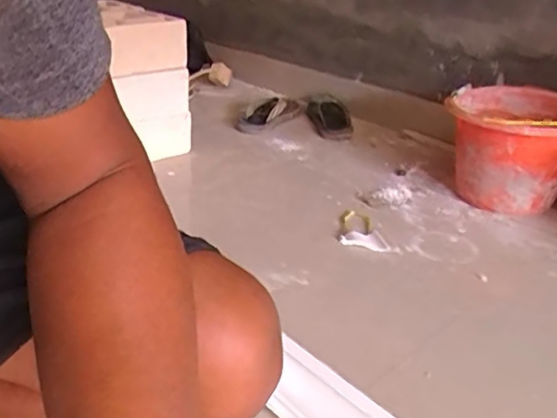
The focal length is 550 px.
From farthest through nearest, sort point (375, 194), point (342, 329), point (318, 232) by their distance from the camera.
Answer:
point (375, 194), point (318, 232), point (342, 329)

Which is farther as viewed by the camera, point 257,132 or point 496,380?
point 257,132

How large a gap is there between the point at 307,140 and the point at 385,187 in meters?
0.407

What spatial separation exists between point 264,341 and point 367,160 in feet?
3.723

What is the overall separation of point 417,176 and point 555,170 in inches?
11.59

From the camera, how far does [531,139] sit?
1.033 metres

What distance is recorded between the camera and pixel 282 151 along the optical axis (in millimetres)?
1450

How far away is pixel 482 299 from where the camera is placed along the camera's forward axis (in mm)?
881

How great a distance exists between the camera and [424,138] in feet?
5.128

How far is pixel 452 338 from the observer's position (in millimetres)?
758

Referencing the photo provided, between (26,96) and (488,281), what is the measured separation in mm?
860

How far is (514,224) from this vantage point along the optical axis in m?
1.129

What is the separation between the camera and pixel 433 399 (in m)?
0.671

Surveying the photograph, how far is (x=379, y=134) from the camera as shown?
164.8 centimetres

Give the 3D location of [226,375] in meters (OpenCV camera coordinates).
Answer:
(-0.030, 0.096, 0.309)

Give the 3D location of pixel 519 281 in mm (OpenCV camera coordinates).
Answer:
(399, 122, 941)

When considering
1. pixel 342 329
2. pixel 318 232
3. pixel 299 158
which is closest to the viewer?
pixel 342 329

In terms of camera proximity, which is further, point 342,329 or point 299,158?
point 299,158

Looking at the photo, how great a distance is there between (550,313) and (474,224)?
0.292 metres

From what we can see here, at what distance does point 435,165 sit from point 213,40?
128.4 centimetres

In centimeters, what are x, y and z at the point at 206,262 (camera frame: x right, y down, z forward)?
(-4.4, 3.3, 33.3)

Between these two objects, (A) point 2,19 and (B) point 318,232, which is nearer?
(A) point 2,19

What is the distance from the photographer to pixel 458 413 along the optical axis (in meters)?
0.647
